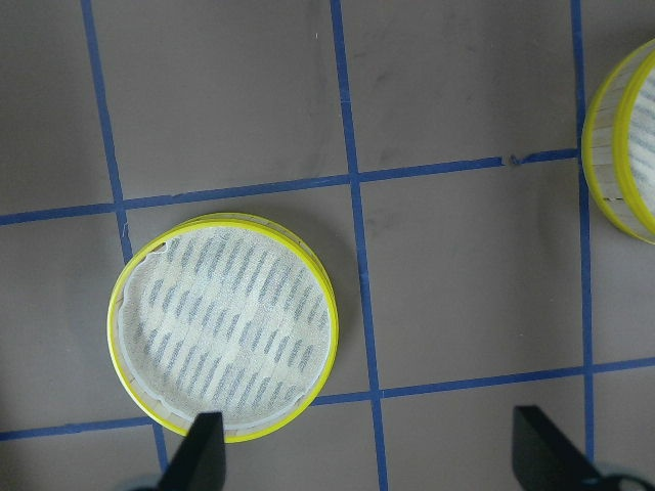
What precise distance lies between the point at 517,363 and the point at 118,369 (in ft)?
1.363

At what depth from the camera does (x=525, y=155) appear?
1.609 feet

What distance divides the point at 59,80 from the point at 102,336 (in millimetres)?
267

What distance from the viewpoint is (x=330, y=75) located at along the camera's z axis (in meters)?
0.474

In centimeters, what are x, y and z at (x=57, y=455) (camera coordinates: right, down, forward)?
(-31.1, 24.1, 53.0)

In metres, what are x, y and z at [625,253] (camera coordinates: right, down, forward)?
(0.315, 0.012, 0.508)

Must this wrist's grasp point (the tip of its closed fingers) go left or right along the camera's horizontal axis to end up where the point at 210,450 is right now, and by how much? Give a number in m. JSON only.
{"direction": "left", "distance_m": 0.044}

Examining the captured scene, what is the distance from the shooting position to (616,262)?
0.509m

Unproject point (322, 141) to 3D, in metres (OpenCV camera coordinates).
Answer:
(-0.011, -0.103, 0.484)

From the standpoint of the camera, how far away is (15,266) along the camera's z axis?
0.497 metres

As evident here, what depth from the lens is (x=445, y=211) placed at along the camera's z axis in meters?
0.497

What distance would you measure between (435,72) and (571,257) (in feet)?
0.801

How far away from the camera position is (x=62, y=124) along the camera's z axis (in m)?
0.477

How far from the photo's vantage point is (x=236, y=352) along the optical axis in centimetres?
48.4

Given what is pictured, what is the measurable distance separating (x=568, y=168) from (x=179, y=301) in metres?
0.421

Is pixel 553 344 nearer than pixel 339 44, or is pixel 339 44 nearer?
pixel 339 44

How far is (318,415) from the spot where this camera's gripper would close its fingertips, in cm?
39.3

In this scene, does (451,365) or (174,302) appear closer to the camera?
(174,302)

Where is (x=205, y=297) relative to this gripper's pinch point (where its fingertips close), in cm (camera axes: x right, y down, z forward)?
(-13.9, -0.5, 31.3)

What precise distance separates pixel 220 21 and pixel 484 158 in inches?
11.75

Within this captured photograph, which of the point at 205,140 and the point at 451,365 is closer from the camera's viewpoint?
the point at 205,140

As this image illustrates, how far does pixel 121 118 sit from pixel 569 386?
1.838 ft

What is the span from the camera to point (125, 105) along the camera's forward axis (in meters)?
0.475

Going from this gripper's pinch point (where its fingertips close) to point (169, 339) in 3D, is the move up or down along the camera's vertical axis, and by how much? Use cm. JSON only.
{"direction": "down", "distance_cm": 3.8}

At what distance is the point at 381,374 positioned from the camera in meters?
0.522
